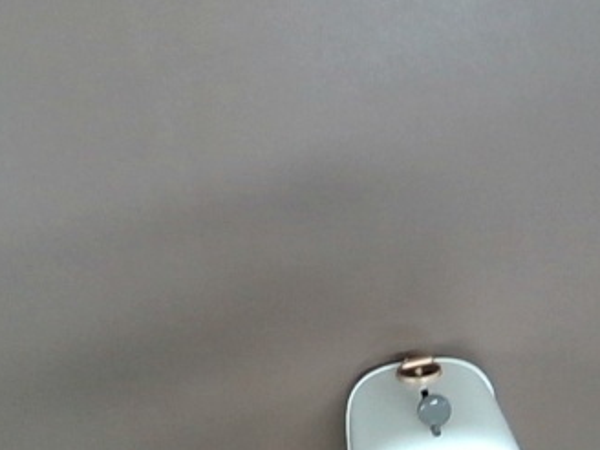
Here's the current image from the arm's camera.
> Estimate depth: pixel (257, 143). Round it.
Close to 0.62 m.
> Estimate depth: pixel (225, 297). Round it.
Close to 0.65 m.
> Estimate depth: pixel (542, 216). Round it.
Close to 0.61 m.
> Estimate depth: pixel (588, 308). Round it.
Close to 0.63 m.
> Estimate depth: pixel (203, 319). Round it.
Close to 0.66 m.
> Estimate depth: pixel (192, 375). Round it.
Close to 0.67 m.
